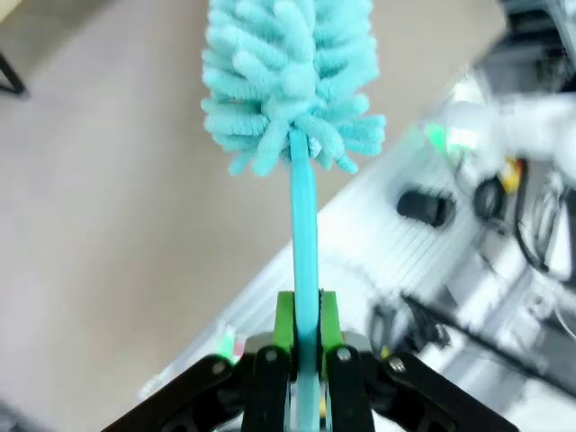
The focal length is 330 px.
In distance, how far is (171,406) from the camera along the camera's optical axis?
7.7cm

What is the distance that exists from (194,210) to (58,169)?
176mm

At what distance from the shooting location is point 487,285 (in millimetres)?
732

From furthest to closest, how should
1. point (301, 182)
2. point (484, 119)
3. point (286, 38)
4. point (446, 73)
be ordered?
point (484, 119)
point (446, 73)
point (301, 182)
point (286, 38)

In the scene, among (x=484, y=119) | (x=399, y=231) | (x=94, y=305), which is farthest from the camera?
(x=399, y=231)

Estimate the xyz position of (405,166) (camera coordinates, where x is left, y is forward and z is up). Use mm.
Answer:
(-250, 665, 118)

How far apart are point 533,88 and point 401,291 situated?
248.3 cm

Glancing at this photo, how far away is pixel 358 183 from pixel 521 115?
0.368 meters

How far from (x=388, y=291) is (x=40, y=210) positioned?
69.9 cm

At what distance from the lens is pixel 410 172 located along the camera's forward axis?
26.56 inches

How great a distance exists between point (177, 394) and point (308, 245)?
69mm

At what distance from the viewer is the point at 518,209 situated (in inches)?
20.33

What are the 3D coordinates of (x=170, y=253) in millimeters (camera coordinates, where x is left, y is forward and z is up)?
(146, 385, -40)

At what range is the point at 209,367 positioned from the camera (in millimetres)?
94

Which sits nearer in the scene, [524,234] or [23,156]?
[23,156]

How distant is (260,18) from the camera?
8.5 centimetres

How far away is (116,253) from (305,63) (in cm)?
35.3

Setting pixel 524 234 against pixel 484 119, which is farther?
pixel 524 234

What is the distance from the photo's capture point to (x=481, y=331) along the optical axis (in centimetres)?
76.0

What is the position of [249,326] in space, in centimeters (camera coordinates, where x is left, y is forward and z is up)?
(7.7, 61.3, -20.6)

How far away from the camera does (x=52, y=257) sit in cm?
32.7

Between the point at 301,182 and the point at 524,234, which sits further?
the point at 524,234

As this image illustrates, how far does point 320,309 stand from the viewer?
0.129 metres
